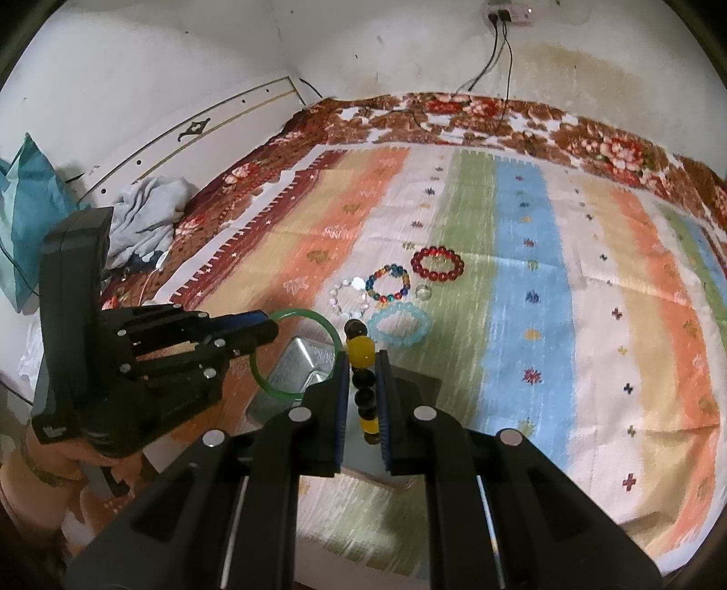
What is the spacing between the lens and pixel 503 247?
1.267ft

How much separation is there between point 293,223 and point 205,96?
760 mm

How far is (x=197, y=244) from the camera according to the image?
20.13 inches

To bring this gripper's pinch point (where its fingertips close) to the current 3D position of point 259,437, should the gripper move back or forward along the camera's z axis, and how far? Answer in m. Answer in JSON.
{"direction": "back", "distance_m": 0.065}

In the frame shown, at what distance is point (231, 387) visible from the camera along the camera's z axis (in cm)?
29.1

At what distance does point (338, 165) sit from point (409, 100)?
1.784 ft

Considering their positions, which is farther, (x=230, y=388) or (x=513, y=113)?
(x=513, y=113)

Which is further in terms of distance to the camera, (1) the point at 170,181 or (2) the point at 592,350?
(1) the point at 170,181

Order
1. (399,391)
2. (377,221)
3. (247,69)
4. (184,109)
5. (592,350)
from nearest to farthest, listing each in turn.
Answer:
(399,391), (592,350), (377,221), (184,109), (247,69)

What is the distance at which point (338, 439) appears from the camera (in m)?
0.07

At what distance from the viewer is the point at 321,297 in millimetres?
373

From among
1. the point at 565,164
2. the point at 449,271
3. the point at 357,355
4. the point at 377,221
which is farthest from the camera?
the point at 565,164

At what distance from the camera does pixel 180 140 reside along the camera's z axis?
681 millimetres

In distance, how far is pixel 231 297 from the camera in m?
0.40

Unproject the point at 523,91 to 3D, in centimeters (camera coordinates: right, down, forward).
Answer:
(59.4, -75.2, 70.0)

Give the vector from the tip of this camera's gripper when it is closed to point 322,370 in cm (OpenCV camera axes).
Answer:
(-4.4, 4.4, 15.9)

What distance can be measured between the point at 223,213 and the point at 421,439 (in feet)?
2.23

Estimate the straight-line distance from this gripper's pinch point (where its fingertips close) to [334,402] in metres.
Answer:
0.05

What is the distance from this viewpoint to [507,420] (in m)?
0.23

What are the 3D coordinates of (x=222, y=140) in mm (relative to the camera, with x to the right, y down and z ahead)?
(-509, -557, 804)

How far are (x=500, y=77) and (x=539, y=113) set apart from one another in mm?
205

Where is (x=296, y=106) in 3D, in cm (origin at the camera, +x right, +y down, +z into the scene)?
(-30.6, -85.9, 104.3)

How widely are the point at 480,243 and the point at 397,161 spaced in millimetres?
350

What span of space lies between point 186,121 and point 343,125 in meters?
0.56

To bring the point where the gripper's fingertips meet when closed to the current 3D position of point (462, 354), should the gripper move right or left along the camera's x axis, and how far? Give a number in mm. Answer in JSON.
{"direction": "right", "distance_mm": 108}

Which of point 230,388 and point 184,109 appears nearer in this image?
point 230,388

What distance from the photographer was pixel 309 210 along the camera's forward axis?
1.764ft
